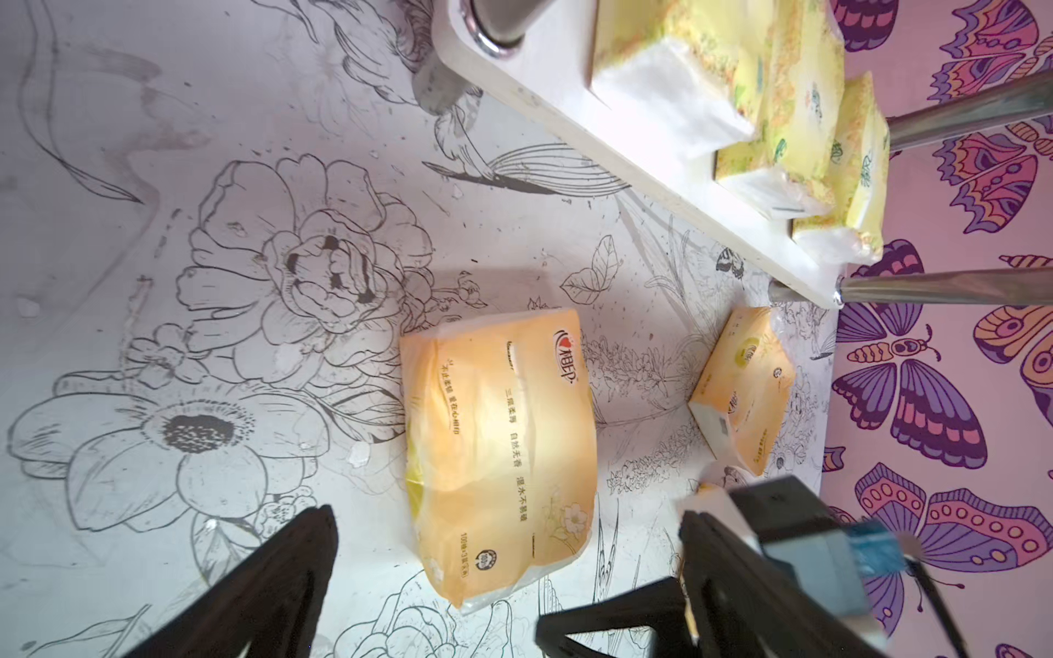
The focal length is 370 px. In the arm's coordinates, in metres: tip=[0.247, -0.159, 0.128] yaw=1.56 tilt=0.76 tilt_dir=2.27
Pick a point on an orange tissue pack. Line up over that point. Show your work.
Orange tissue pack: pixel (495, 444)
Going straight down, the gripper lands at: (378, 427)
Offset right in the image ≈ 0.041 m
Offset up in the image ≈ -0.005 m
Image right, in the arm's axes = (cos(yaw), sin(yaw)) = (cos(1.56), sin(1.56)) = (0.011, 1.000)
Image up, in the arm's axes = (-sin(yaw), cos(yaw)) = (-1.000, 0.011)
Move = offset right × image right + offset up × image up = 0.041 × (0.011, 1.000) + (-0.005) × (-1.000, 0.011) = (0.005, 0.041) m
New position = tip + move = (0.247, -0.159) + (0.005, 0.041) = (0.252, -0.118) m
Distance to move = √(0.005² + 0.041²) = 0.041 m
Already lined up (within 0.02 m)? 0.041 ≥ 0.02, so no
